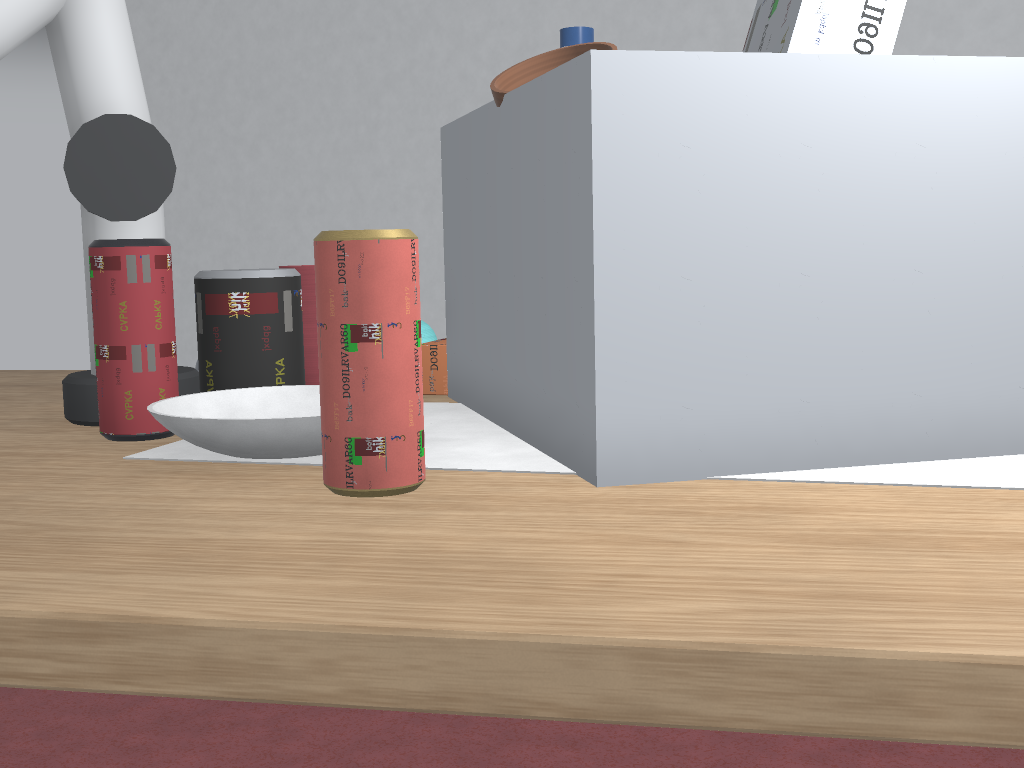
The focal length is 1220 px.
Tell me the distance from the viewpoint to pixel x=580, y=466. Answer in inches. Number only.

26

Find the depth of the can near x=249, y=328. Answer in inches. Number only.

33

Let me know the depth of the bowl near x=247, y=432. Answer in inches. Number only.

27

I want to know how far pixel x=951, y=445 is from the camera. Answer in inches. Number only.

27

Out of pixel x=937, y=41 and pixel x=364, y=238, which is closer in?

pixel x=364, y=238

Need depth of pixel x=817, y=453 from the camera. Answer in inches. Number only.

26

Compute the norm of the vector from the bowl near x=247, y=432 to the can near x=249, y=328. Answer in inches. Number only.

6

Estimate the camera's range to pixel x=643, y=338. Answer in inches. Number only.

25

